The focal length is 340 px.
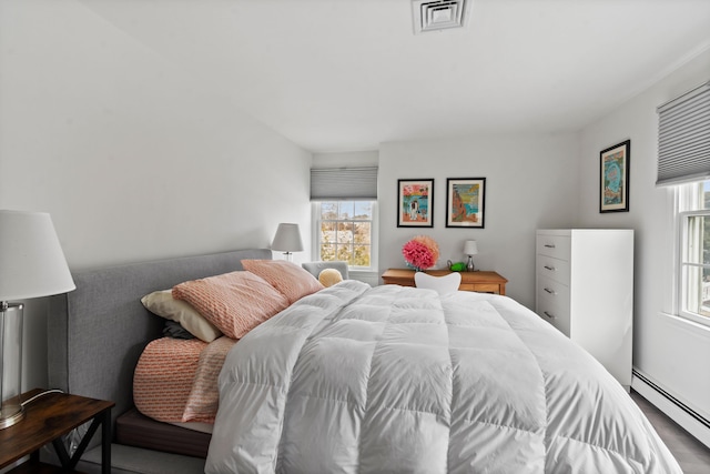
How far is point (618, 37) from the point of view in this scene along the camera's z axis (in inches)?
78.9

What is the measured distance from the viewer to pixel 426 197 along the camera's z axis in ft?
14.1

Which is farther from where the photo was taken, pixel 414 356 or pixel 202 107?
pixel 202 107

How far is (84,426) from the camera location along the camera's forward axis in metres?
1.50

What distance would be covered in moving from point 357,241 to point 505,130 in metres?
2.29

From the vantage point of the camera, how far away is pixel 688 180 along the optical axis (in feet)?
7.33

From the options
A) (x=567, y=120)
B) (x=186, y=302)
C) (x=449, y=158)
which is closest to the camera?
(x=186, y=302)

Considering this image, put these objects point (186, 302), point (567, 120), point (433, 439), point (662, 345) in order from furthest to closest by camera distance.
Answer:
point (567, 120) → point (662, 345) → point (186, 302) → point (433, 439)

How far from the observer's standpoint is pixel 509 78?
2.54 metres

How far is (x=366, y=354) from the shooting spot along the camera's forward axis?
54.1 inches

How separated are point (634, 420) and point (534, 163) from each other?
3.46 meters

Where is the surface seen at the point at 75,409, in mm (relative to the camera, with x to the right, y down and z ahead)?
(-1058, 652, 1286)

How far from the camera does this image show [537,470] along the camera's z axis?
1.08 m

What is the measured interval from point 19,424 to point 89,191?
1.10 metres

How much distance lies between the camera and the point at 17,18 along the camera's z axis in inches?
57.6

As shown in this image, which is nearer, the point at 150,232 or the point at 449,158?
the point at 150,232

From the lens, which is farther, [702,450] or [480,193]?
[480,193]

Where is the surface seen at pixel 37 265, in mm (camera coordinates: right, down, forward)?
(-1041, 94, 1110)

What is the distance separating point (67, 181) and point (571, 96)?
361 centimetres

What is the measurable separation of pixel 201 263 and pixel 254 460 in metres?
1.47

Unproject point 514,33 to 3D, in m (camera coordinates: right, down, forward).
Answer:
(0.93, -1.18, 1.97)

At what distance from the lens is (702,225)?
90.6 inches

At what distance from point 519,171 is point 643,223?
1.49 m
